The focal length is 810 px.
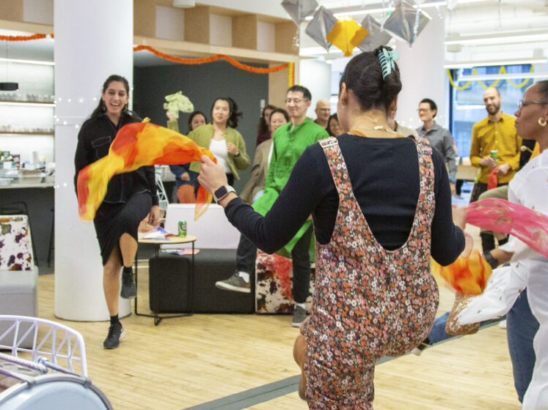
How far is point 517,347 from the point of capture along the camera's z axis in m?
2.99

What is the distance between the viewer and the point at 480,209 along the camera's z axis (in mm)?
2587

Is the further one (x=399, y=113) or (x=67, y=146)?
(x=399, y=113)

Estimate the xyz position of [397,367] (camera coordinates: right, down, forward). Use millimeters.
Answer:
(746, 978, 4907)

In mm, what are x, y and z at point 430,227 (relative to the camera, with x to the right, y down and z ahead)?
(409, 57, 2107)

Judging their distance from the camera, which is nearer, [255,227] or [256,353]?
[255,227]

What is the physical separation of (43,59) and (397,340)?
34.8 feet

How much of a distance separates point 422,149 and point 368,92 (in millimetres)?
207

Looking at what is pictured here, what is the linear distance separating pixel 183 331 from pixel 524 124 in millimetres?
3606

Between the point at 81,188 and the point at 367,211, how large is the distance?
3.60 feet

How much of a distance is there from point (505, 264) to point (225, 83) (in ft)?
36.1

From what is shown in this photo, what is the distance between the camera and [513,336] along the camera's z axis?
3.02m

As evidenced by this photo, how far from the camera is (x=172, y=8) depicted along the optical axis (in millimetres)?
11395

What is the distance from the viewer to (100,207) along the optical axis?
5244 mm

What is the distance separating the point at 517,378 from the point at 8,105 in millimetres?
9704

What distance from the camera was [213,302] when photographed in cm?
646

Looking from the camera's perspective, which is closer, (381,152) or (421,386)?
(381,152)

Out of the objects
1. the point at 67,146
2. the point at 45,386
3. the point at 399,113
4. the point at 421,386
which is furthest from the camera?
the point at 399,113

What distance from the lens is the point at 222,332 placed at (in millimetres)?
5865

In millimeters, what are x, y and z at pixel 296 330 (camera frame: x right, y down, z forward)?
(168, 912, 5929)

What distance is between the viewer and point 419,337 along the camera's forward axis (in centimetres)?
214

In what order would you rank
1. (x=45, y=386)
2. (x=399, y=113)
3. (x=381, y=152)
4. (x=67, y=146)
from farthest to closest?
(x=399, y=113) > (x=67, y=146) > (x=381, y=152) > (x=45, y=386)

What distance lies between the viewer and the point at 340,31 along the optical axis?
8813mm
